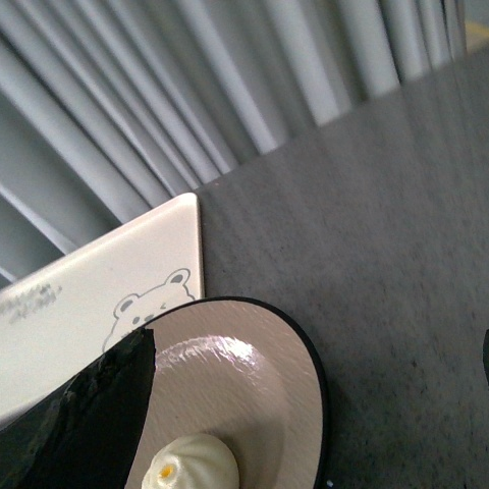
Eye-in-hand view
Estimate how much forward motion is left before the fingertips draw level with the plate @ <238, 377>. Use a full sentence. Looking down the gripper's axis, the fingertips are behind the plate @ <238, 377> by 13 centimeters.
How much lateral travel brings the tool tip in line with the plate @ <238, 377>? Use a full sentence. The horizontal offset in the image from the tool tip to the plate @ <238, 377> is 4 centimeters left.
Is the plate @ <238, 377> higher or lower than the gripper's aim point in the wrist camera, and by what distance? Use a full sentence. In the end effector's frame, the plate @ <238, 377>'s up/down displacement from the approach line is 15 centimeters down.
